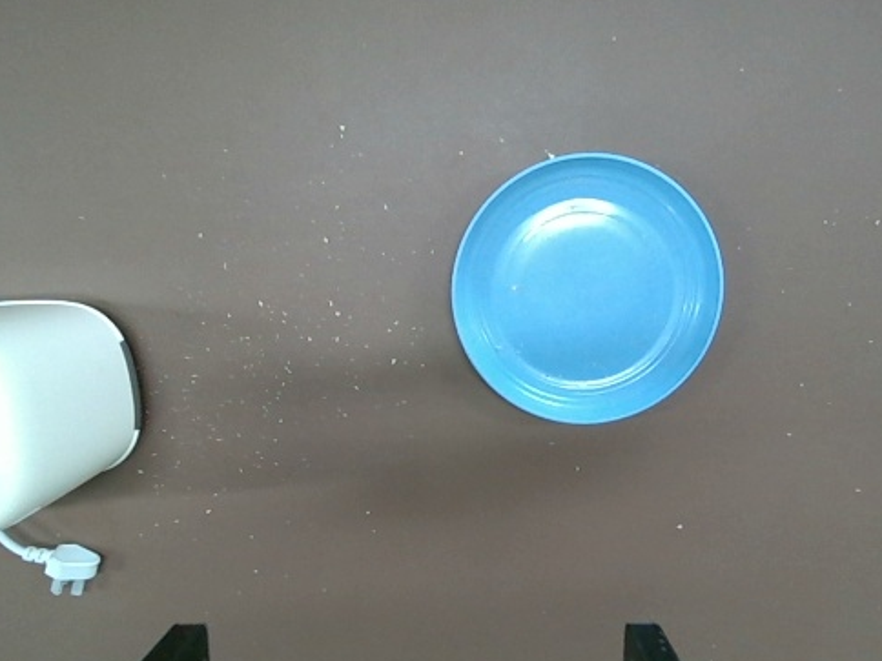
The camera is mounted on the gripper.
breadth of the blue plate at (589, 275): 7.8 in
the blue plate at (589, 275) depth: 20.9 in
